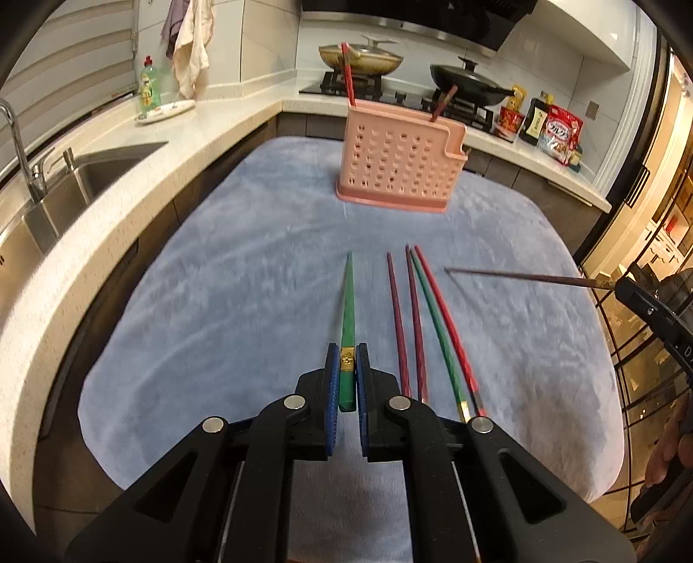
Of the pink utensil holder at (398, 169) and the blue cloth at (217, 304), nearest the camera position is the blue cloth.
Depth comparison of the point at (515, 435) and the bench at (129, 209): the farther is the bench at (129, 209).
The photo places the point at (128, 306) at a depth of 0.22m.
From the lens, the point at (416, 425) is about 0.06m away.
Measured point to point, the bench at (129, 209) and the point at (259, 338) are 0.24m apart.
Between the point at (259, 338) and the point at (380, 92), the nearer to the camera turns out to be the point at (259, 338).
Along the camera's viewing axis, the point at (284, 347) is 0.23m out.
